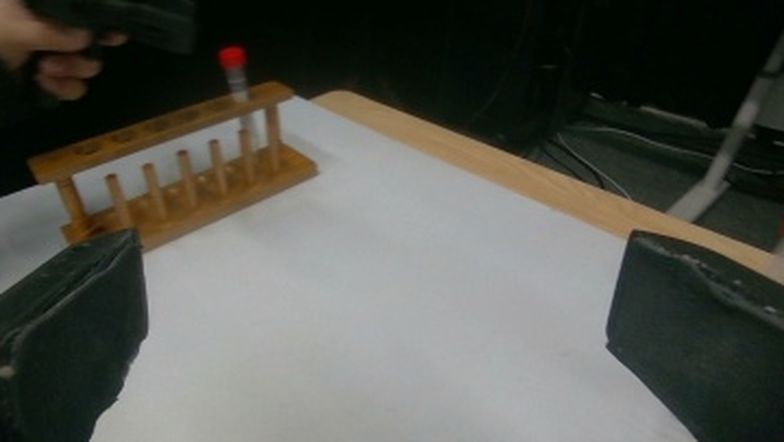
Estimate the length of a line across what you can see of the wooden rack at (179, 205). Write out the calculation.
Physical span ≈ 20.3 cm
Edge pixels: (68, 210), (282, 141)
Span in pixels = √((282 - 68)² + (210 - 141)²) = 225 px
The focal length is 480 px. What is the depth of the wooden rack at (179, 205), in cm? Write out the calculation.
Distance = focal length · physical span / span in pixels = 480 · 20.3 / 225 = 43.3 cm
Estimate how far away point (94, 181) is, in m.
0.508
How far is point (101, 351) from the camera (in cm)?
7.2
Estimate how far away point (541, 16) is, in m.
1.364
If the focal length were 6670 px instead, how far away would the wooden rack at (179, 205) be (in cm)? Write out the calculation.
Distance = focal length · physical span / span in pixels = 6670 · 20.3 / 225 = 601.8 cm
